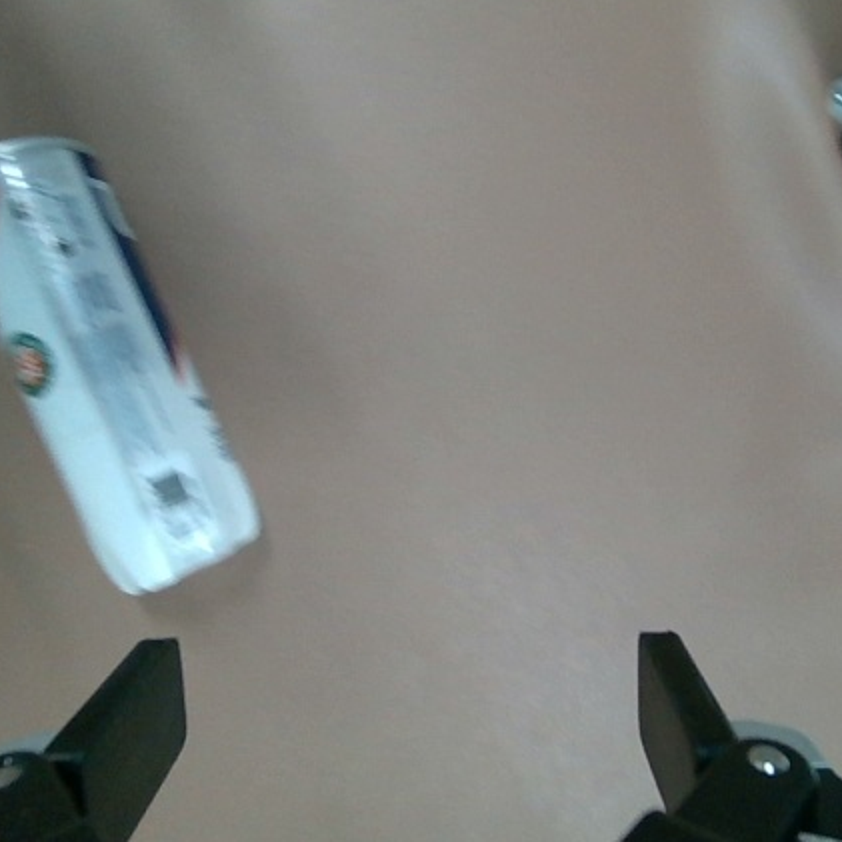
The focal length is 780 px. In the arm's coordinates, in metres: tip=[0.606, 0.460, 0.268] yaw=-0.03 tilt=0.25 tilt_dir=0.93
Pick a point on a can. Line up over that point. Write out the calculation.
Can: at (99, 363)
Where the gripper would land: (371, 516)
Offset right in the image ≈ -0.123 m
Offset up in the image ≈ 0.077 m
Image right, in the arm's axes = (cos(yaw), sin(yaw)) = (cos(-0.03), sin(-0.03)) = (1.000, -0.030)
Image up, in the arm's axes = (-sin(yaw), cos(yaw)) = (0.030, 1.000)
Move = offset right × image right + offset up × image up = -0.123 × (1.000, -0.030) + 0.077 × (0.030, 1.000) = (-0.121, 0.081) m
Goal = tip + move = (0.606, 0.460) + (-0.121, 0.081) = (0.485, 0.541) m
Distance to move = √((-0.121)² + 0.081²) = 0.146 m
Lined up already (within 0.02 m)? 0.146 ≥ 0.02, so no
